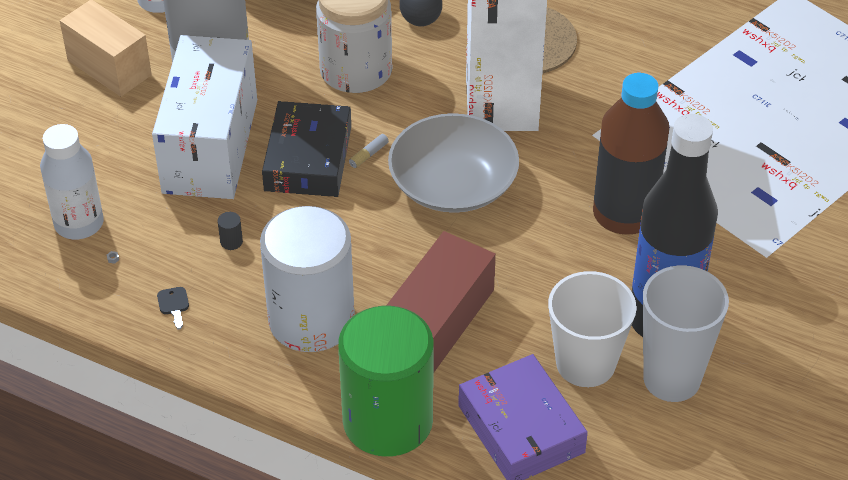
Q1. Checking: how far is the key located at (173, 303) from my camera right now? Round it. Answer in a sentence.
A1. The camera is 1.6 m from the key located at (173, 303).

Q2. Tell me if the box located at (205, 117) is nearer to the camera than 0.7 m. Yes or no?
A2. no

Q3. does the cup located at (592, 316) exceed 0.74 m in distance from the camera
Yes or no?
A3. yes

